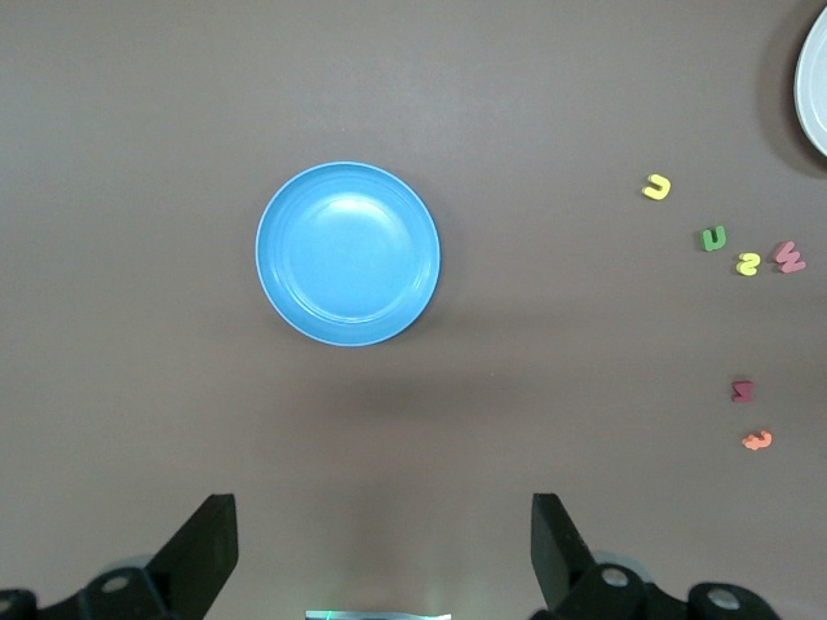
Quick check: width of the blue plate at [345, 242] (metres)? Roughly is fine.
0.20 m wide.
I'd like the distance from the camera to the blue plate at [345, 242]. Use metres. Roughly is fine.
Looks like 0.55 m.
